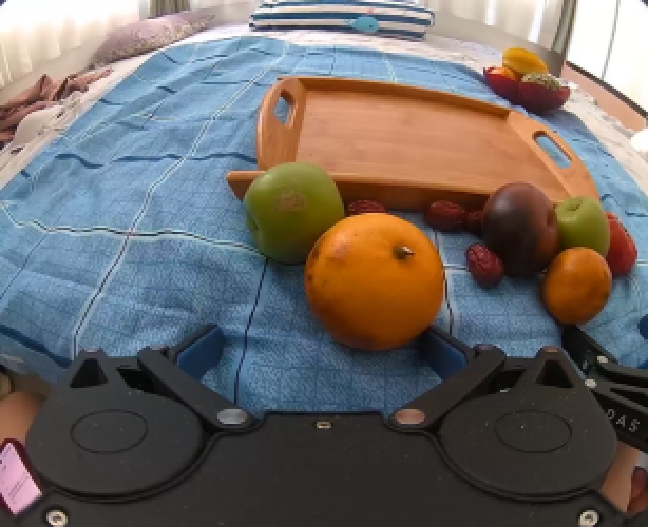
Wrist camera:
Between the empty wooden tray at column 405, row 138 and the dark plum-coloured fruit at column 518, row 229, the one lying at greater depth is the empty wooden tray.
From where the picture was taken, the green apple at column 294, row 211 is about 15 cm away.
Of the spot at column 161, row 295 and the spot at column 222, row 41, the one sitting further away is the spot at column 222, row 41.
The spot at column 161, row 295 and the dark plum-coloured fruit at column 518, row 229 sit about 22 cm from each other.
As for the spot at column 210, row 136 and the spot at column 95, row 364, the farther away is the spot at column 210, row 136.
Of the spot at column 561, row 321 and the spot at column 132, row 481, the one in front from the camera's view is the spot at column 132, row 481.
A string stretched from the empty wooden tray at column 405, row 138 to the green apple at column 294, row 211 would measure 19 cm.
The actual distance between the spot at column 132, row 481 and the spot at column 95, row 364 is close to 5 cm.
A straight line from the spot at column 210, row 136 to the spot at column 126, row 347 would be 23 cm long.
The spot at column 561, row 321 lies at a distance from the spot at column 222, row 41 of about 78 cm.
